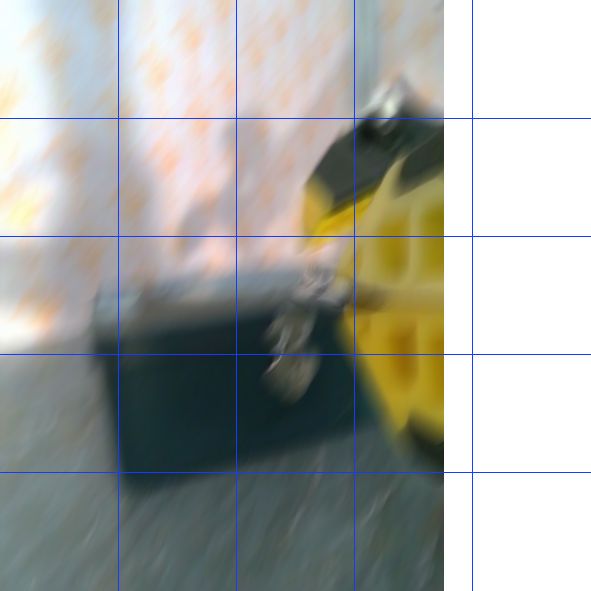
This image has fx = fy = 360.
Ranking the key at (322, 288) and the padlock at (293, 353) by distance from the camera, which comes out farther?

The padlock

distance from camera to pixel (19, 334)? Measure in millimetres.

Roughly 435 millimeters

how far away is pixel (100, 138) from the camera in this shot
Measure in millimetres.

Roughly 484 millimeters

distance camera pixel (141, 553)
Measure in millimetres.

Roughly 129 millimeters

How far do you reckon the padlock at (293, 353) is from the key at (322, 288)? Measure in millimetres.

Roughly 75 millimeters

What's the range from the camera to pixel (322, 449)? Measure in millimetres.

Roughly 177 millimeters

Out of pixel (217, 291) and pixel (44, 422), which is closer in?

Pixel (217, 291)

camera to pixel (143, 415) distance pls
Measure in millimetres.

Roughly 150 millimeters

